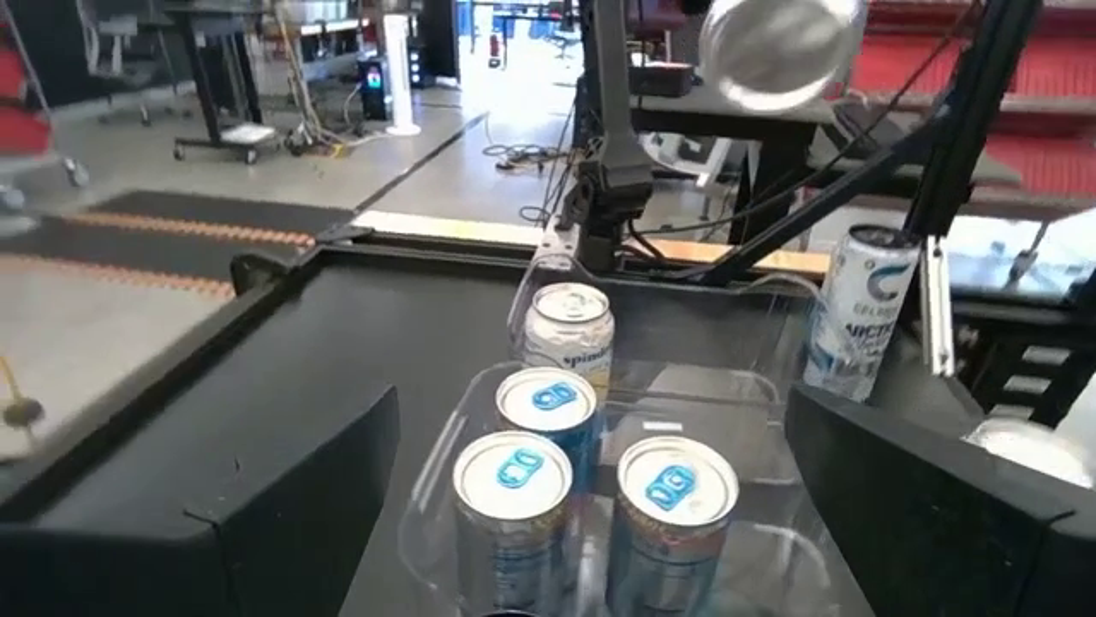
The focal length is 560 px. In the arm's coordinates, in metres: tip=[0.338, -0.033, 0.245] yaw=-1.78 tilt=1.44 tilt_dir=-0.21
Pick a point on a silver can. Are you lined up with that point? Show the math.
Silver can: at (569, 326)
Going straight down, the gripper lands: below the picture
Error right in the picture ≈ 0.006 m
Error up in the picture ≈ 0.254 m
Picture right, in the arm's axes = (cos(yaw), sin(yaw)) = (cos(-1.78), sin(-1.78)) = (-0.208, -0.978)
Picture up, in the arm's axes = (-sin(yaw), cos(yaw)) = (0.978, -0.208)
Move = error right × picture right + error up × picture up = 0.006 × (-0.208, -0.978) + 0.254 × (0.978, -0.208) = (0.247, -0.059) m
Target = tip + move = (0.338, -0.033) + (0.247, -0.059) = (0.585, -0.092) m
Length of the move = √(0.247² + (-0.059)²) = 0.254 m
Lined up (within 0.02 m)? 0.254 ≥ 0.02, so no
